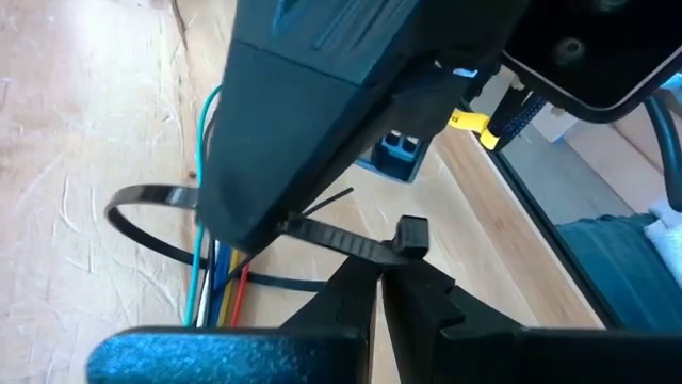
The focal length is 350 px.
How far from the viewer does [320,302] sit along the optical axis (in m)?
0.065

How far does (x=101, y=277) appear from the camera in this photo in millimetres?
136

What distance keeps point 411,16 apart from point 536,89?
74 millimetres

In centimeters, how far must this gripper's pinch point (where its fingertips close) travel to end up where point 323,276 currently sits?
6.8

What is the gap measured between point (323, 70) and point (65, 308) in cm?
13.4

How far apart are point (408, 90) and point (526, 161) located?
2.156 m

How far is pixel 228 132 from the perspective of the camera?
6.6 centimetres

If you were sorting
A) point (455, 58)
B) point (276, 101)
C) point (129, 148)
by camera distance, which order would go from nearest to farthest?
1. point (276, 101)
2. point (455, 58)
3. point (129, 148)

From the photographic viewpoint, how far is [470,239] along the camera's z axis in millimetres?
222

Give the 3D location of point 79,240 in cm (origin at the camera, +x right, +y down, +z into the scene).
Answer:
(-10.9, 1.9, 14.1)

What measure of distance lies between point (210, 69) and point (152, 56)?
3.5 cm

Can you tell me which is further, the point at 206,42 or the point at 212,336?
the point at 206,42

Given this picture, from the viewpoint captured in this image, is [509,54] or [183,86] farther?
[183,86]

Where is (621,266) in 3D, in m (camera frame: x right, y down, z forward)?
(0.370, 0.094, 0.454)

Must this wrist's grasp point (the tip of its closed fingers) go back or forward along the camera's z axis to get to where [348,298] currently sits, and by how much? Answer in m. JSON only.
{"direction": "back", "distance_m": 0.043}

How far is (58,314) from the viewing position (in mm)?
125

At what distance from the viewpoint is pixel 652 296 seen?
16.81 inches

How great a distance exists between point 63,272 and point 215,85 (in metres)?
0.138

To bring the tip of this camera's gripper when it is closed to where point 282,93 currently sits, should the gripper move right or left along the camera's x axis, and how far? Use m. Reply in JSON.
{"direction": "left", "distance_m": 0.022}

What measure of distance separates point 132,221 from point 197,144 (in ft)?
0.182

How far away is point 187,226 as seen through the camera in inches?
6.35

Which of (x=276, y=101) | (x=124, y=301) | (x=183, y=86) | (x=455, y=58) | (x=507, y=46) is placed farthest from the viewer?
(x=183, y=86)

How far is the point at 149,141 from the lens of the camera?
18.1 centimetres

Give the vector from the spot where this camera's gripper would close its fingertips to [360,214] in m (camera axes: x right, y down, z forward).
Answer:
(0.000, -0.007, 0.092)

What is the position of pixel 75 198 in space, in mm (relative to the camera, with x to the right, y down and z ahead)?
(-118, 2, 150)

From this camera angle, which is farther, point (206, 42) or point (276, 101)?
point (206, 42)

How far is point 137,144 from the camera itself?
6.98 inches
